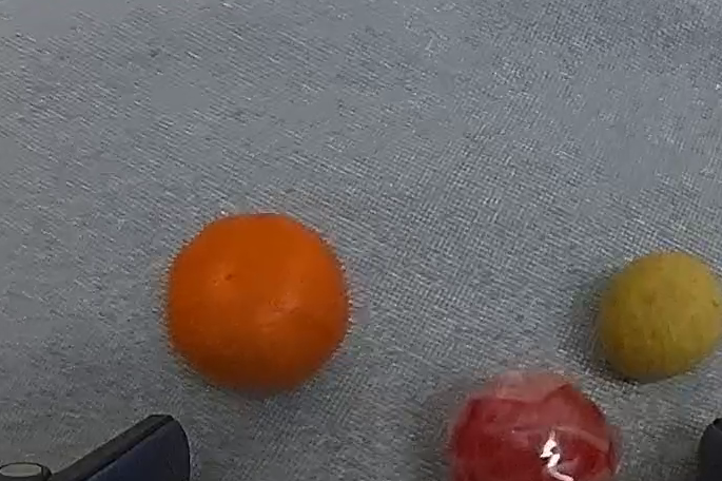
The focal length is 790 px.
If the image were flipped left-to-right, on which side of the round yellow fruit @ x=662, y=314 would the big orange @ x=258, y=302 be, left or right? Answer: right
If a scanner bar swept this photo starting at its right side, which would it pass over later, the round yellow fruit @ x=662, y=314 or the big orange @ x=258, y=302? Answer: the big orange
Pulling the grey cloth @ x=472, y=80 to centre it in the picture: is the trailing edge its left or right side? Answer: right
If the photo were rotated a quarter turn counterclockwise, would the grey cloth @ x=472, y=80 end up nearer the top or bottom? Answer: top
